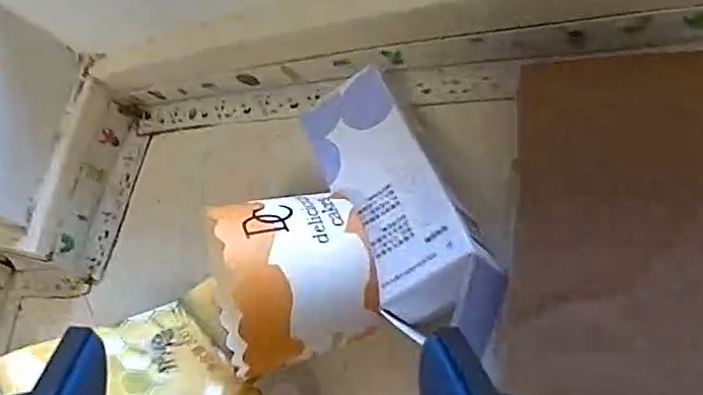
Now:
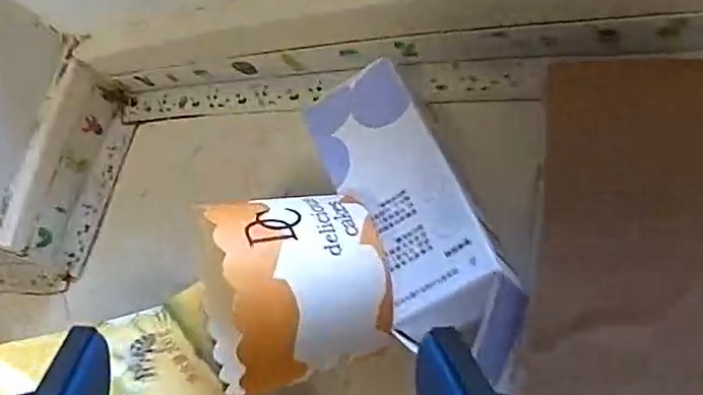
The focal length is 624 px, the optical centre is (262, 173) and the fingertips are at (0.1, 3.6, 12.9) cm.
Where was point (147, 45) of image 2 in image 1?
[158, 61]
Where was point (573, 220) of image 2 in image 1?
[546, 207]
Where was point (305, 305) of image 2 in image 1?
[298, 289]
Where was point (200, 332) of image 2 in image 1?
[214, 324]
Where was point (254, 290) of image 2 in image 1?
[251, 278]
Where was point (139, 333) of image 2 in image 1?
[159, 328]
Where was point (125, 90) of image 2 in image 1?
[139, 104]
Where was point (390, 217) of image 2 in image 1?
[377, 209]
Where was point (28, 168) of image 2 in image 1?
[50, 179]
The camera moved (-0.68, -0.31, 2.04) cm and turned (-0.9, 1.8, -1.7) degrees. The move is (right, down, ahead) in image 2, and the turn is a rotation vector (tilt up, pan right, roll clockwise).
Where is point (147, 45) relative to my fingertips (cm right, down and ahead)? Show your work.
Same point in image 1: (158, 61)
Lens distortion: small
Corrected for the turn = (158, 61) rotated by (0.9, -1.8, 1.7) degrees = (141, 47)
Disparity in x = 141 - 147 = -6 px, too small to triangulate
Estimated depth ≈ 28.2 cm
Right of the camera ≈ -5.3 cm
Down from the camera ≈ -5.9 cm
Offset = (right, down, depth) - fingertips = (-5.3, -5.9, 28.2) - (0.1, 3.6, 12.9) = (-5.4, -9.5, 15.3) cm
Between the fingers? no
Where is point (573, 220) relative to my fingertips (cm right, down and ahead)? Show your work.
Same point in image 1: (546, 207)
Lens distortion: too large to triangulate
Estimated depth ≈ 16.9 cm
Right of the camera ≈ 9.3 cm
Down from the camera ≈ 1.4 cm
Offset = (right, down, depth) - fingertips = (9.3, 1.4, 16.9) - (0.1, 3.6, 12.9) = (9.2, -2.2, 4.0) cm
Between the fingers? no
